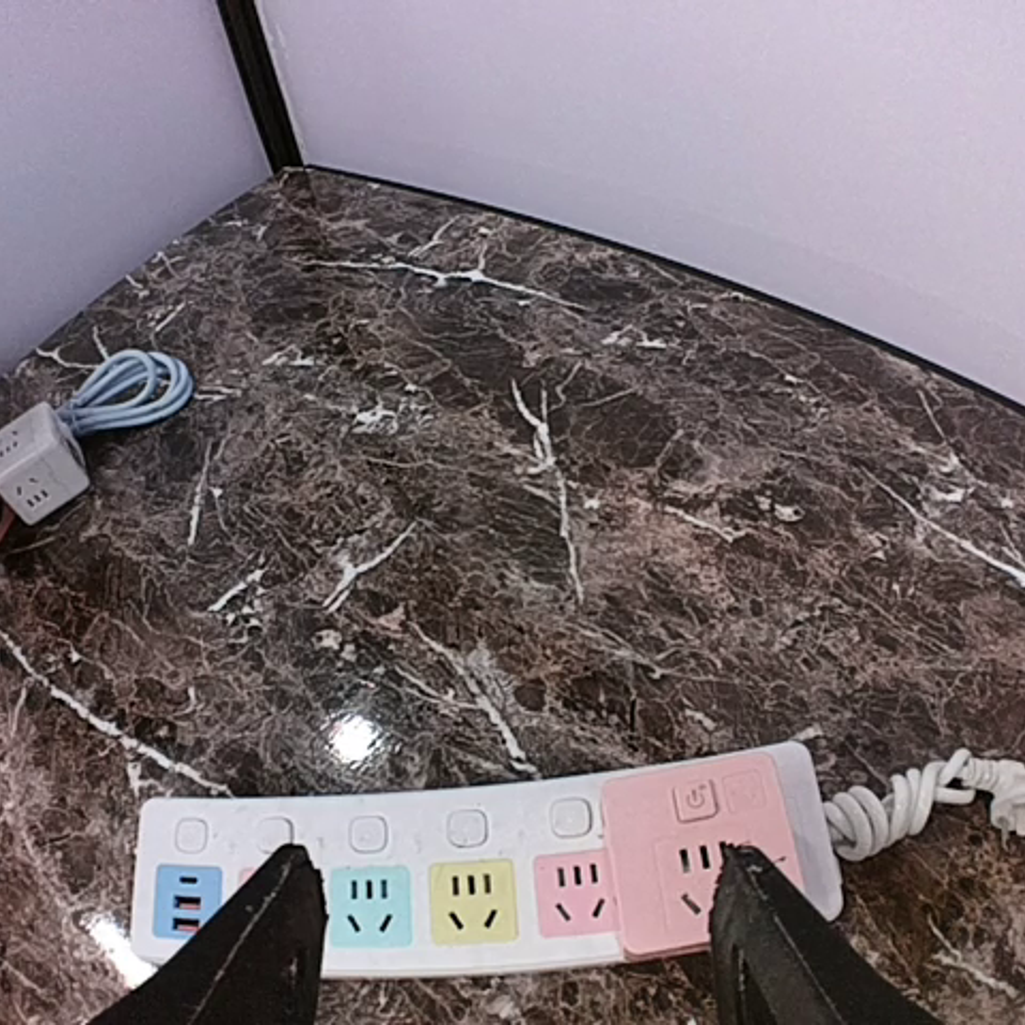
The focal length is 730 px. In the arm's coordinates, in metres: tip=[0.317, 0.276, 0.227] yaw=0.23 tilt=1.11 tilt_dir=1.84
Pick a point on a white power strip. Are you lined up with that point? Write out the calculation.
White power strip: at (389, 868)
Where the gripper would land if lowered vertically: (570, 959)
Offset right in the picture ≈ -0.072 m
Offset up in the picture ≈ 0.037 m
Picture right, in the arm's axes = (cos(yaw), sin(yaw)) = (cos(0.23), sin(0.23)) = (0.974, 0.228)
Picture up, in the arm's axes = (-sin(yaw), cos(yaw)) = (-0.228, 0.974)
Move = offset right × picture right + offset up × picture up = -0.072 × (0.974, 0.228) + 0.037 × (-0.228, 0.974) = (-0.079, 0.020) m
Goal = tip + move = (0.317, 0.276) + (-0.079, 0.020) = (0.238, 0.296) m
Length of the move = √((-0.079)² + 0.020²) = 0.081 m
Lined up (within 0.02 m)? 0.081 ≥ 0.02, so no
